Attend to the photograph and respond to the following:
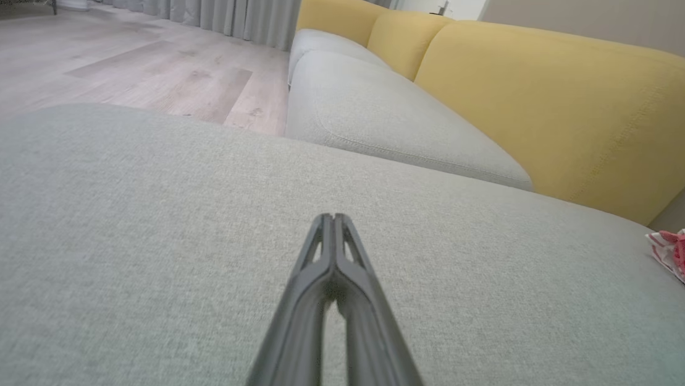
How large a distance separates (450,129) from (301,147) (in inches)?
19.16

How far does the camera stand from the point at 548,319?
0.227 m

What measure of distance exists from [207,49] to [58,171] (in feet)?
8.339

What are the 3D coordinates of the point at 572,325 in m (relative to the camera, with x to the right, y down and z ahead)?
(0.177, 0.102, 0.228)

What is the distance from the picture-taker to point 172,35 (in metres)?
2.419

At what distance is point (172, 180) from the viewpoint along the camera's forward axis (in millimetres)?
243

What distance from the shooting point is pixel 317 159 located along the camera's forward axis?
36.2 centimetres

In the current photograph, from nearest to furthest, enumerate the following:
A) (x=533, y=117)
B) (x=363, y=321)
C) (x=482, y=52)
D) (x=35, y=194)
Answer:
(x=363, y=321) < (x=35, y=194) < (x=533, y=117) < (x=482, y=52)

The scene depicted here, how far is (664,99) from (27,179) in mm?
954

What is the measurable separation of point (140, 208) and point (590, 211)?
65.5 cm

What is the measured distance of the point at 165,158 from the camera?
27.0 cm

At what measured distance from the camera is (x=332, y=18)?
8.160 feet

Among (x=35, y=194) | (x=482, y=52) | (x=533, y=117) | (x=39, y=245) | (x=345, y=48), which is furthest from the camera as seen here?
(x=345, y=48)

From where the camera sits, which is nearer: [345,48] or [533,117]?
[533,117]

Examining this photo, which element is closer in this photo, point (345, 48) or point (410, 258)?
point (410, 258)

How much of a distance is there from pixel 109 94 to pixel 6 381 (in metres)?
1.430

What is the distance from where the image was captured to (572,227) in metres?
0.394

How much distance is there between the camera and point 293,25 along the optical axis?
10.550 ft

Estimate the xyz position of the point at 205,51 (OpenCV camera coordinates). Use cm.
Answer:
(-104.9, -109.2, 228.2)

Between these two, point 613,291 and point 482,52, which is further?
point 482,52

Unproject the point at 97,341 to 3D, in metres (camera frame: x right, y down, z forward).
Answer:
(-0.113, 0.069, 0.129)

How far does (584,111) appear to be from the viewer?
27.06 inches

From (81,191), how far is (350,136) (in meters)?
0.448
